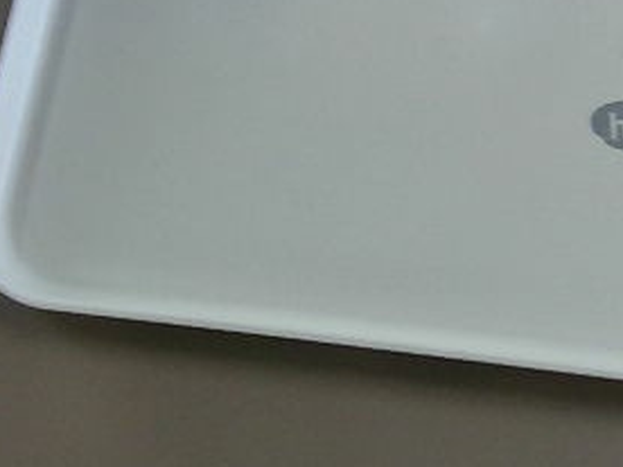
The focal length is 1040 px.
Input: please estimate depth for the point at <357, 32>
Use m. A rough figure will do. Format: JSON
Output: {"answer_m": 0.33}
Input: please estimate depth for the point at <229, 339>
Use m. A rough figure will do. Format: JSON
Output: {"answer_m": 0.32}
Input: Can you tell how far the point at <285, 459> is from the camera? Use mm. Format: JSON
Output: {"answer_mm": 304}
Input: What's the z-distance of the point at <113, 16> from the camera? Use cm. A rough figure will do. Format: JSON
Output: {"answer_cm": 35}
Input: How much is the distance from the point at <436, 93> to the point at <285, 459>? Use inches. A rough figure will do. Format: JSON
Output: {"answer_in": 5}
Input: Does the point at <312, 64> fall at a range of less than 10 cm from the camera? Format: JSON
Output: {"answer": false}
